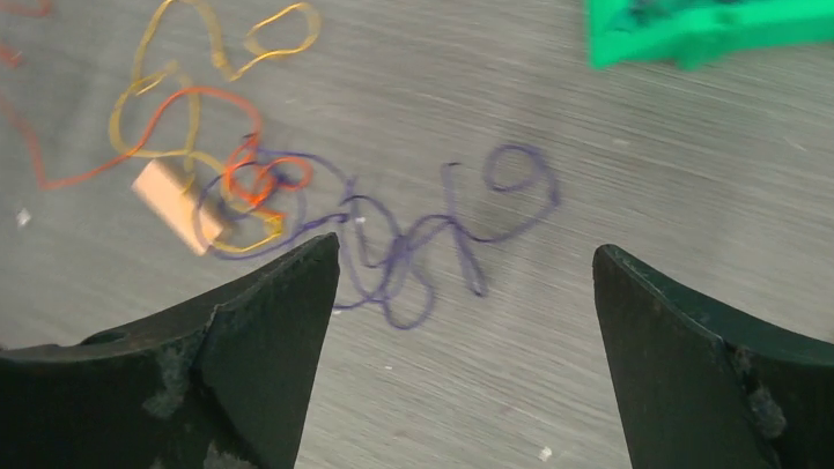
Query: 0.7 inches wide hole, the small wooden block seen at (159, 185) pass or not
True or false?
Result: false
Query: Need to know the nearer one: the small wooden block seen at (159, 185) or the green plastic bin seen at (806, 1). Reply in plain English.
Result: From the camera's viewpoint, the closer of the small wooden block seen at (159, 185) and the green plastic bin seen at (806, 1) is the green plastic bin.
